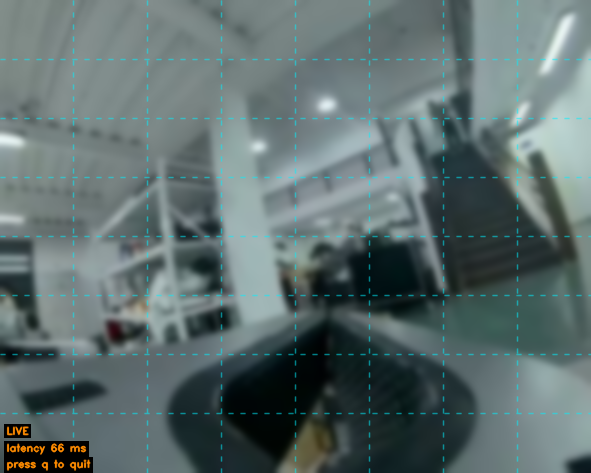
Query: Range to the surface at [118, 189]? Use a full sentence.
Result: From the lens, the surface at [118, 189] is about 11.7 ft away.
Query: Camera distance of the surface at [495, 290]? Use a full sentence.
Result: The distance from the camera to the surface at [495, 290] is 7.4 ft.
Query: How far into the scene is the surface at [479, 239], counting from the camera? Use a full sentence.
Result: The surface at [479, 239] sits 9.9 ft from the camera.
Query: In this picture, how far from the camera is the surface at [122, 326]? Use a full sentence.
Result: The surface at [122, 326] lies at roughly 17.0 ft from the camera.
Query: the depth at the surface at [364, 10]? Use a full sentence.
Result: In this image, the depth of the surface at [364, 10] is roughly 4.1 ft.
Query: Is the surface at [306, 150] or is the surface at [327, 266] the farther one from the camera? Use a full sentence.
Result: Of the pair the surface at [306, 150] and the surface at [327, 266], the one farther out is the surface at [306, 150].
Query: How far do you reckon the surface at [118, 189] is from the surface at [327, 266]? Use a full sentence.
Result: Between the surface at [118, 189] and the surface at [327, 266], the distance is 11.6 ft.
